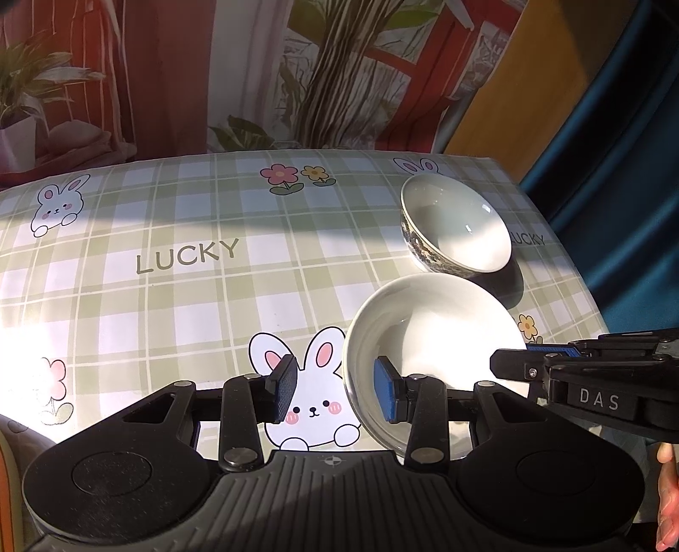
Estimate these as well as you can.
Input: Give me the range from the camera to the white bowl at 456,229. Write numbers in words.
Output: Twenty-eight centimetres
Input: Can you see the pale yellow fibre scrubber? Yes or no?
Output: No
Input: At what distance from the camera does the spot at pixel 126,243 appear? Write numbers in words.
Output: Twenty-two centimetres
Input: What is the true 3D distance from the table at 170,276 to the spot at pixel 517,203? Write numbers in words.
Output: Forty-five centimetres
